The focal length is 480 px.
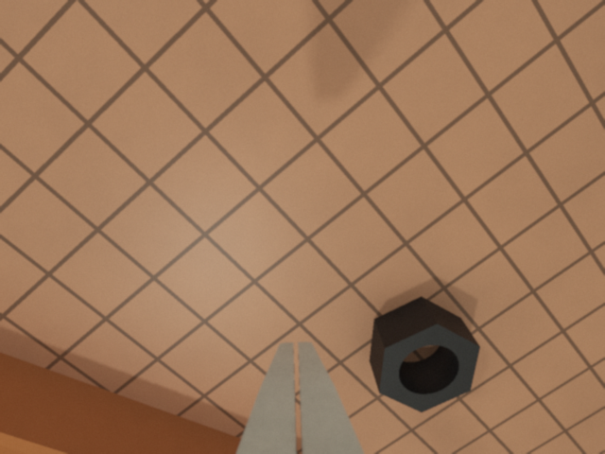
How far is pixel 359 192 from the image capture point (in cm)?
18.2

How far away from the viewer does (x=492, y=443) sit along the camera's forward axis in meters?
0.241

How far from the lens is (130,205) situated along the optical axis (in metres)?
0.178

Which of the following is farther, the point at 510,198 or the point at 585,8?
the point at 510,198

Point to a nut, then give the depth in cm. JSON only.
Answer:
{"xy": [431, 371], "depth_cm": 20.8}

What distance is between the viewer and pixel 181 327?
0.200 meters

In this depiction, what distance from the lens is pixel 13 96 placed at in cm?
16.0

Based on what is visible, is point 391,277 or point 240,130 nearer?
point 240,130

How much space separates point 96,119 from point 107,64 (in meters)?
0.019

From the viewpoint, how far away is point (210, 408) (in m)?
0.218

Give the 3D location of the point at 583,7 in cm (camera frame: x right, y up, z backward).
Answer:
(9.5, 7.4, -16.2)

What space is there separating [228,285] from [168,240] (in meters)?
0.030

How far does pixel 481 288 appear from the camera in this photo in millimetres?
204

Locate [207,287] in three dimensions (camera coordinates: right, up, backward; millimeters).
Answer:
(-38, -24, -194)

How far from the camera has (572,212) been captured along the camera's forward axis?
0.192 metres

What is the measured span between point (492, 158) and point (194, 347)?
0.468 feet

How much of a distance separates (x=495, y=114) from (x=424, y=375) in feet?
0.365

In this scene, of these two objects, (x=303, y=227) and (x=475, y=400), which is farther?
(x=475, y=400)
